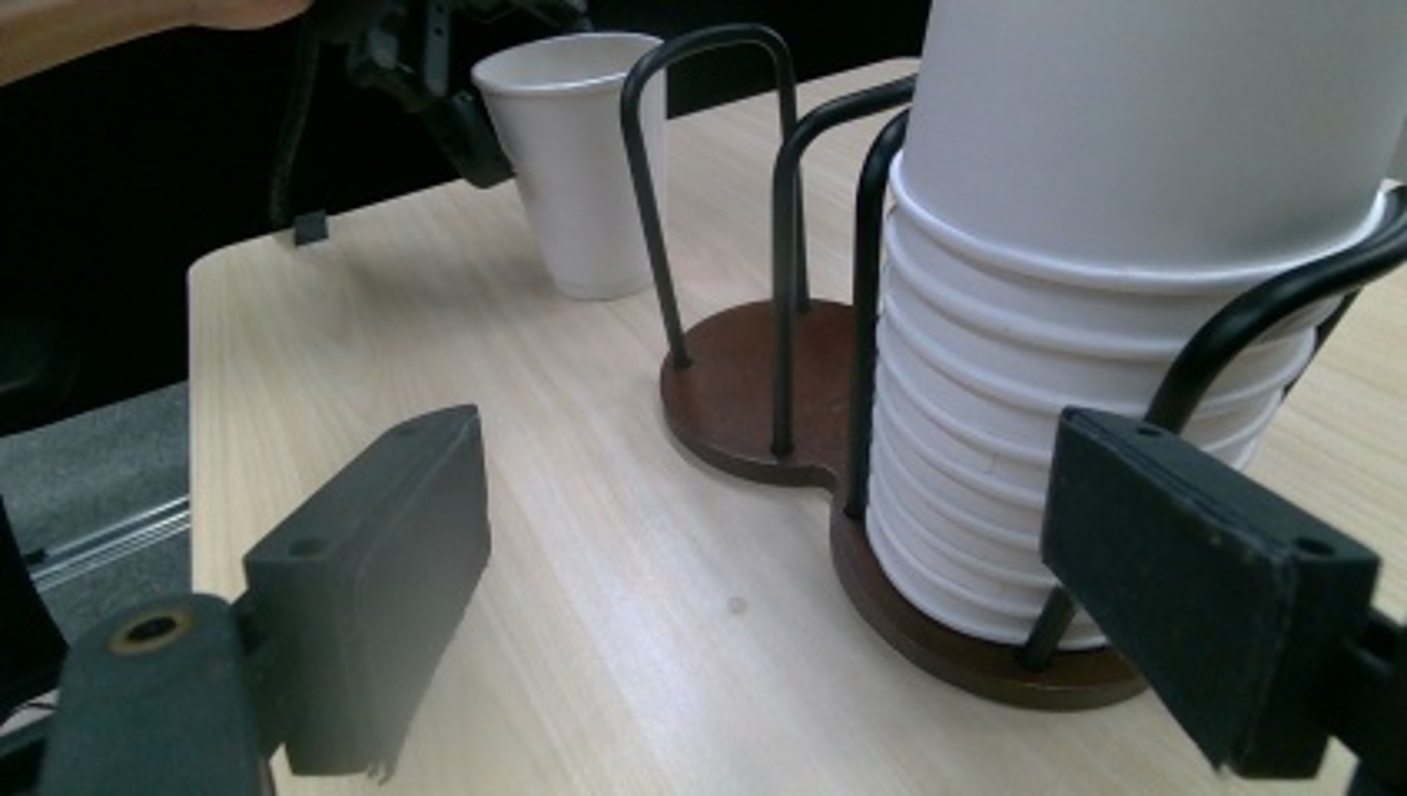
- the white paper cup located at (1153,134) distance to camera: 10.7 centimetres
